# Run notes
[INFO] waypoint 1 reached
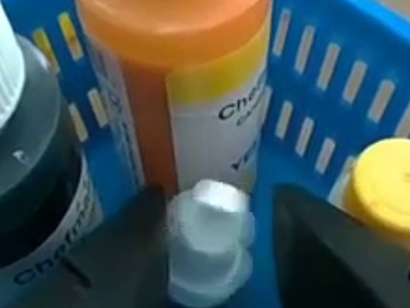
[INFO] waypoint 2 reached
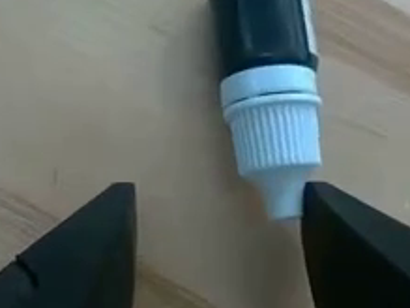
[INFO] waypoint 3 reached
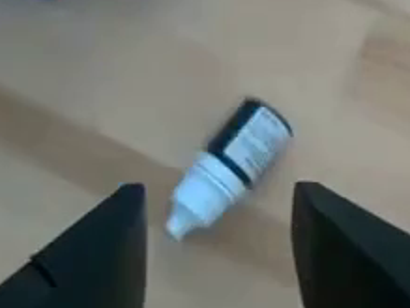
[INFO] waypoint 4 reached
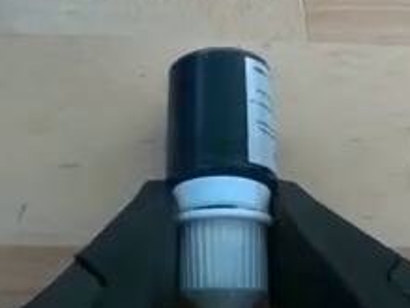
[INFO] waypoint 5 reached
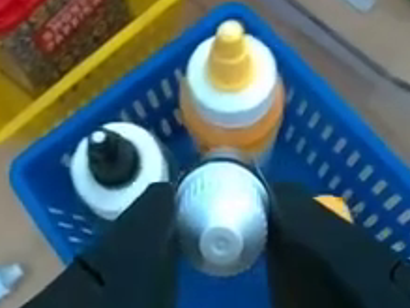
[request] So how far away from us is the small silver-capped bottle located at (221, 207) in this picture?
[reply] about 3.8 inches
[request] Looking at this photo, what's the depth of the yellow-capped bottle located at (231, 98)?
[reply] about 7.2 inches
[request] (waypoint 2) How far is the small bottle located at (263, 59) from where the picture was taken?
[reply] about 4.1 inches
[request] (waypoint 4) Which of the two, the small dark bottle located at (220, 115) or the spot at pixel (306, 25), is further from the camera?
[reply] the spot at pixel (306, 25)
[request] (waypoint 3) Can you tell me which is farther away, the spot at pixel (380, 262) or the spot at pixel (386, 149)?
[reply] the spot at pixel (386, 149)
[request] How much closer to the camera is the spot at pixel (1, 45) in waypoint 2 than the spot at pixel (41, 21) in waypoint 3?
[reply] 4.2 inches
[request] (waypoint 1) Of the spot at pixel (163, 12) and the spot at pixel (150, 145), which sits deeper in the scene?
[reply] the spot at pixel (150, 145)
